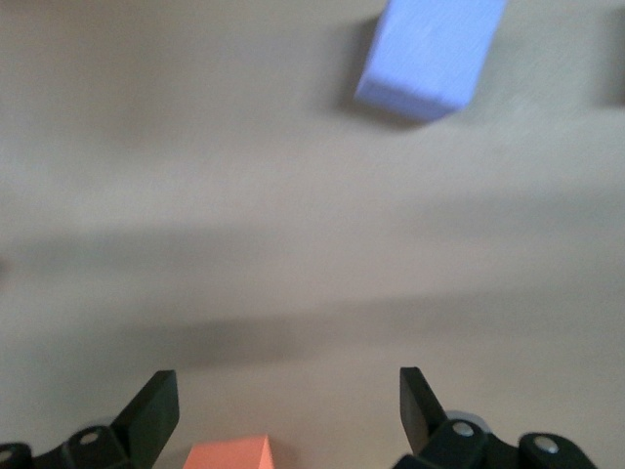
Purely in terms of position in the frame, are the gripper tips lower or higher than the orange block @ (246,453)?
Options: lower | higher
higher
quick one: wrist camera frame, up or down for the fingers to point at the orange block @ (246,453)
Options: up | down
down
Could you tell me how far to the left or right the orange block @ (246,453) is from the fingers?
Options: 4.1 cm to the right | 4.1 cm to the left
4.1 cm to the left
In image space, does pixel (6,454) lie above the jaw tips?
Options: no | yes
no
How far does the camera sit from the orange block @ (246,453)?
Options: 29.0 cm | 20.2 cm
29.0 cm
